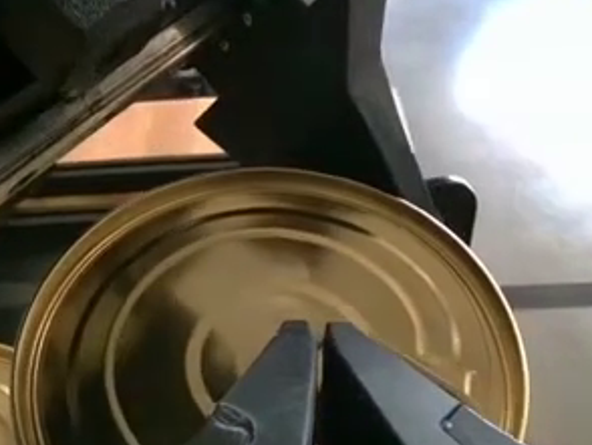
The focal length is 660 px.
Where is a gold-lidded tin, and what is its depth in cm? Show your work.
Position in the image: (242, 250)
Edge pixels: (16, 349), (495, 287)
Span in the image = sqrt((495 - 16)^2 + (349 - 287)^2) = 483 px
Physical span ≈ 9.0 cm
Distance = focal length * physical span / span in the image = 660 * 9.0 / 483 = 12.3 cm
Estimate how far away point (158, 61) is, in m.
0.119
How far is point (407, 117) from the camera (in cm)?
199.6
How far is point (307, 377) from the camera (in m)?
0.083
